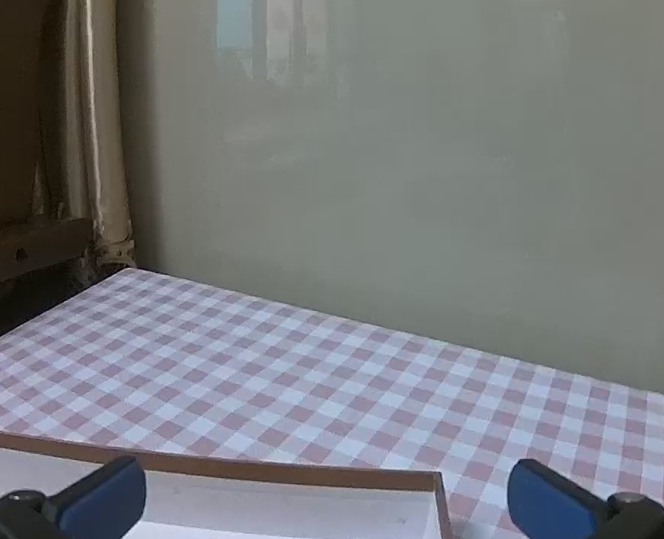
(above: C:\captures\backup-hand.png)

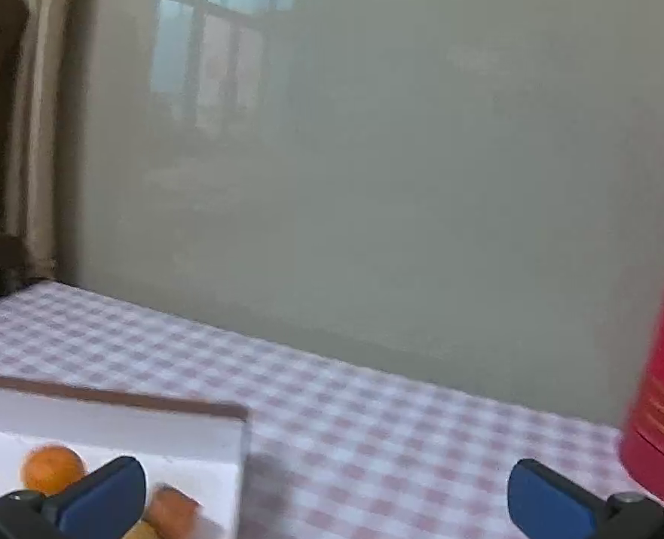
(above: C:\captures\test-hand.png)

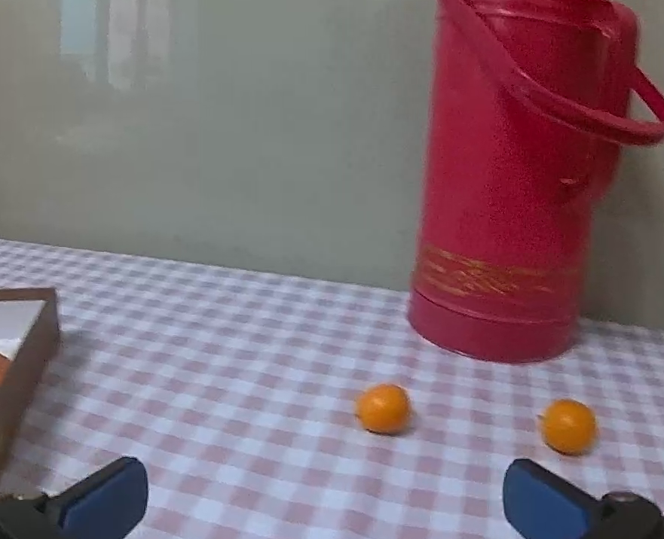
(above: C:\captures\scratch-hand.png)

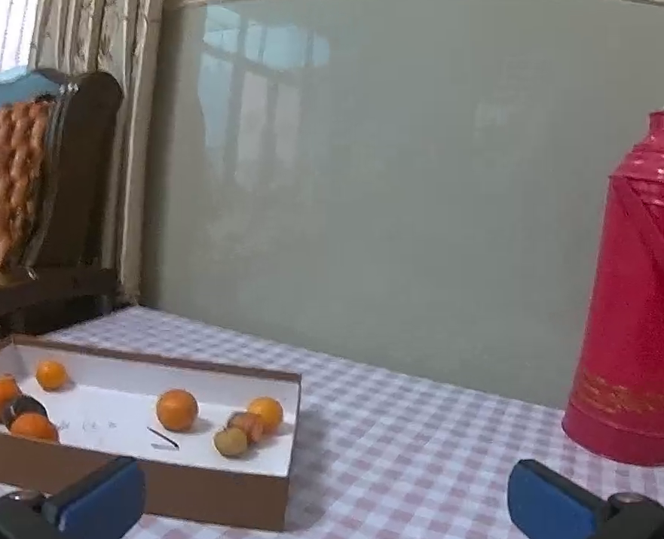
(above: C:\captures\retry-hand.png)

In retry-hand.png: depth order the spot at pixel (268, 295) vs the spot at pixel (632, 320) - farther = spot at pixel (268, 295)
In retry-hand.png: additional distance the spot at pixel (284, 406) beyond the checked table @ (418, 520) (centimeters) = 16.4
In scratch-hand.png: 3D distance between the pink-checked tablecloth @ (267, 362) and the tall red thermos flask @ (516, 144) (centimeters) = 24.3
